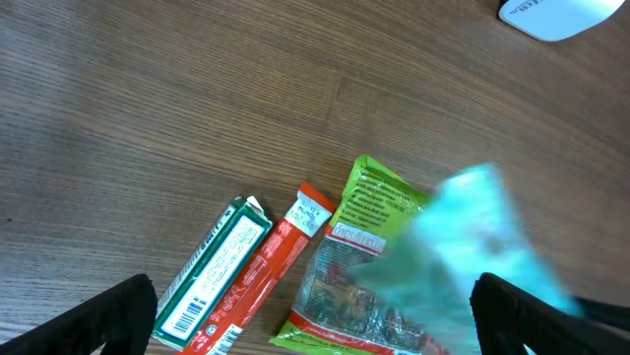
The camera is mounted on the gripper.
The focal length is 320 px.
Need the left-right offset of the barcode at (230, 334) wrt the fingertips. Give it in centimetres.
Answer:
6.1 centimetres to the left.
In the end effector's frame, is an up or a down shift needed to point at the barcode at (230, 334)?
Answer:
Down.
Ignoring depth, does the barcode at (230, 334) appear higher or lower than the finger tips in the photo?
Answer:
Lower.
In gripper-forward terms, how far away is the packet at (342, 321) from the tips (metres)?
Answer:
0.098 metres.
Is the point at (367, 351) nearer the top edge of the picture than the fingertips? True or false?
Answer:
False.
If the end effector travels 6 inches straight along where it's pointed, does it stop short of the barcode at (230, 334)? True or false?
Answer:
False.
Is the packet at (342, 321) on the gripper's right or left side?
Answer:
Right.
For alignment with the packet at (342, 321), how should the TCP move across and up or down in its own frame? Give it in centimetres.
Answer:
2.1 centimetres to the right / 13.1 centimetres down.
